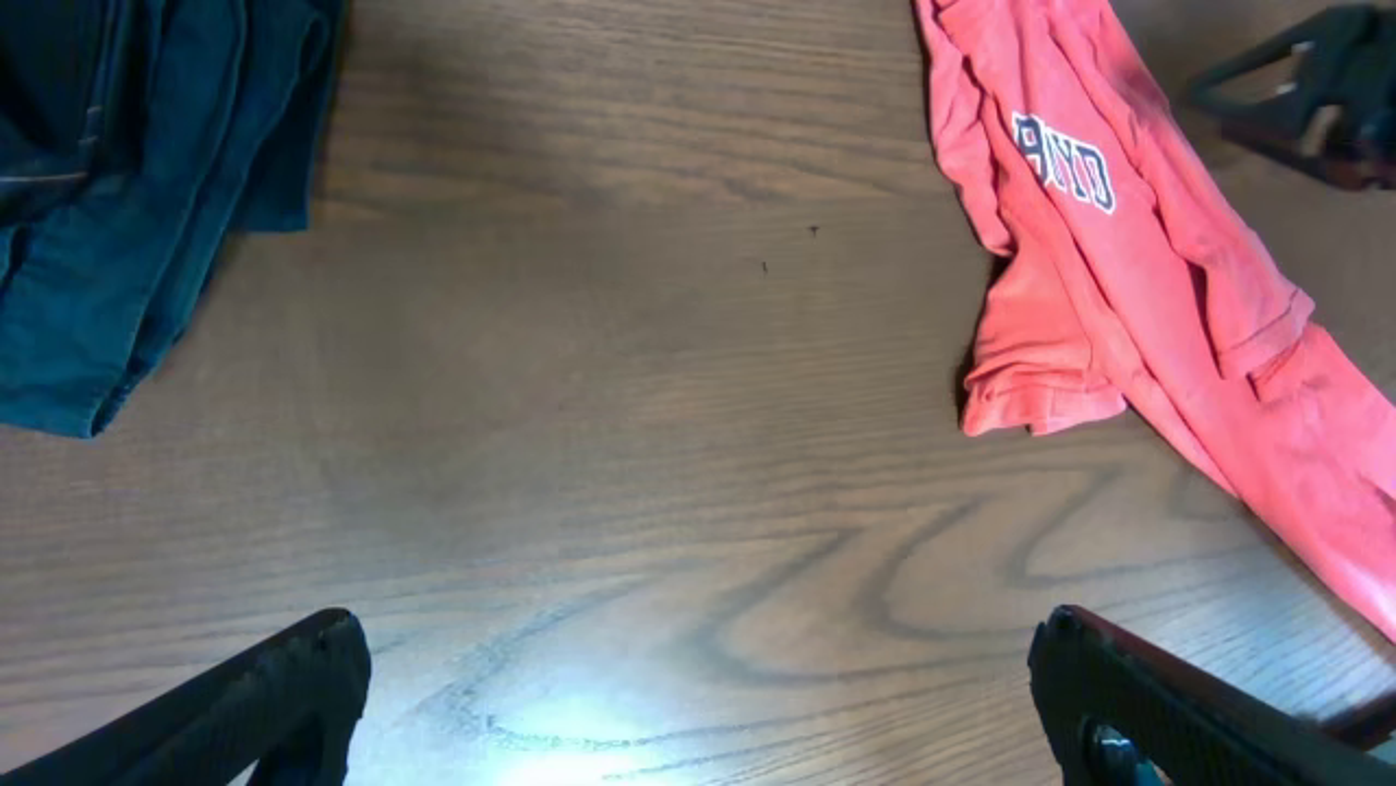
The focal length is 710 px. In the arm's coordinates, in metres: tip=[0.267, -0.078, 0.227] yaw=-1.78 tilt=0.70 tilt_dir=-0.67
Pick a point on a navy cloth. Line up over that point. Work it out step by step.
Navy cloth: pixel (206, 84)
Where the gripper would land: (513, 547)
Gap right in the image ≈ -0.119 m
Gap up in the image ≈ 0.162 m
Image right, in the arm's axes = (cos(yaw), sin(yaw)) = (cos(-1.78), sin(-1.78)) = (-0.208, -0.978)
Image up, in the arm's axes = (-sin(yaw), cos(yaw)) = (0.978, -0.208)
Move = gap right × image right + gap up × image up = -0.119 × (-0.208, -0.978) + 0.162 × (0.978, -0.208) = (0.183, 0.083) m
New position = tip + move = (0.267, -0.078) + (0.183, 0.083) = (0.450, 0.005) m
Distance to move = √(0.183² + 0.083²) = 0.201 m
Lined up to begin with (within 0.02 m)? 0.201 ≥ 0.02, so no
